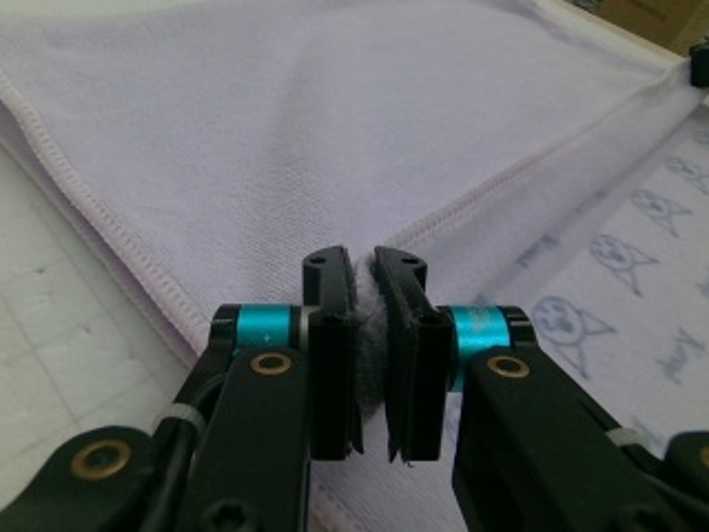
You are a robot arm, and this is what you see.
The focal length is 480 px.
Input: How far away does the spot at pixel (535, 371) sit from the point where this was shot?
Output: 7.3cm.
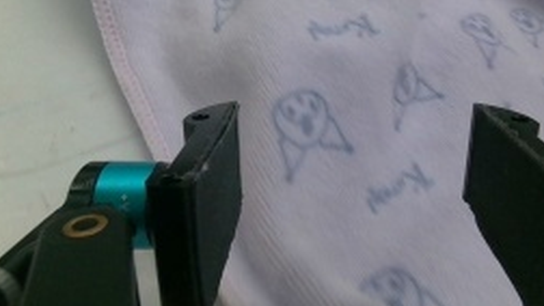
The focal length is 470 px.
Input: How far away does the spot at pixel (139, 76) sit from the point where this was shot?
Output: 15.3cm.
